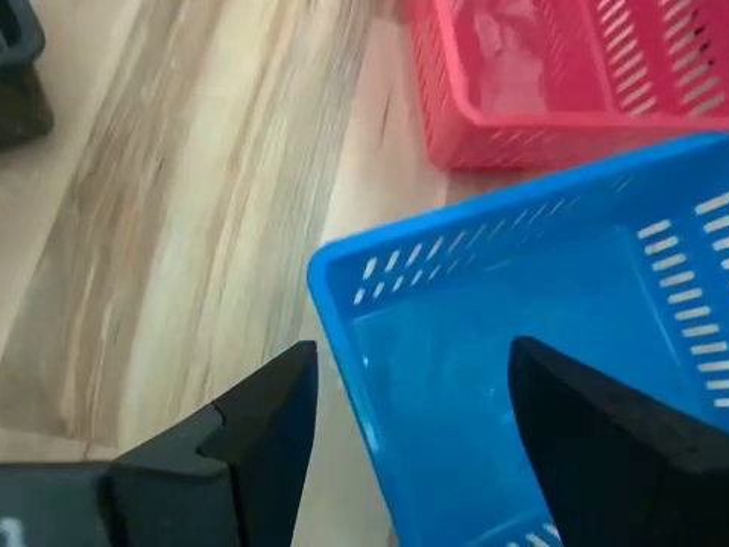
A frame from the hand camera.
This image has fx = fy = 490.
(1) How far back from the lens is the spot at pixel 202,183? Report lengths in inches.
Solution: ~6.9 in
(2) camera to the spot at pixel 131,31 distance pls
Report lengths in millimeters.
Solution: ~184 mm
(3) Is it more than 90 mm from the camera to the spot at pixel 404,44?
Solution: Yes
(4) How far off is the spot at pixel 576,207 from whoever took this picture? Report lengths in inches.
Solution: ~6.3 in
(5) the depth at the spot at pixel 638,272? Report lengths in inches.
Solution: ~7.9 in
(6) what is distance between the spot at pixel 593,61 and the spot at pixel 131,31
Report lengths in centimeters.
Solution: ~19.5 cm
